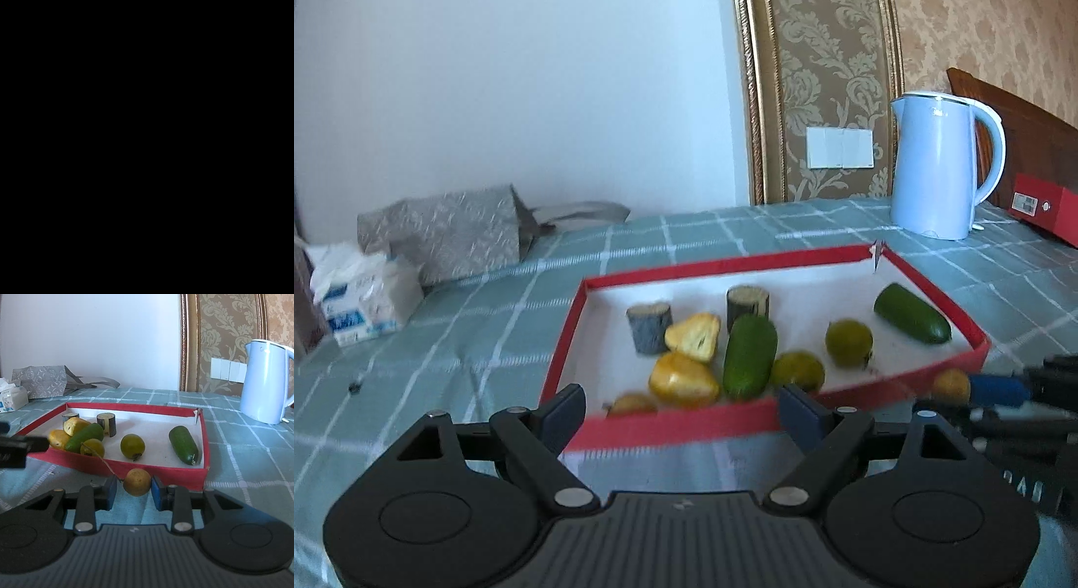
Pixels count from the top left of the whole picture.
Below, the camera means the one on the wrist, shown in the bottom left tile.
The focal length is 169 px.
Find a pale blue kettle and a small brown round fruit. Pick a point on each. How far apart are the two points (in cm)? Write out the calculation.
Pale blue kettle: pixel (267, 382), depth ~ 33.0 cm
Small brown round fruit: pixel (137, 485), depth ~ 13.0 cm
Offset in the image plane ~ 40.6 cm
Depth offset = 33.0 - 13.0 = 20.0 cm
Straight-line distance = sqrt(offset in the image plane**2 + depth offset**2) = sqrt(40.6**2 + 20.0**2) = 45.3 cm
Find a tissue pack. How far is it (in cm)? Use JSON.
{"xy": [8, 399], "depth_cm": 45.4}
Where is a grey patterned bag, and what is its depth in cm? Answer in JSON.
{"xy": [41, 381], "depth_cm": 55.1}
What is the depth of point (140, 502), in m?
0.17
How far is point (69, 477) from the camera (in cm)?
21.2
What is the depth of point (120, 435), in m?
0.30
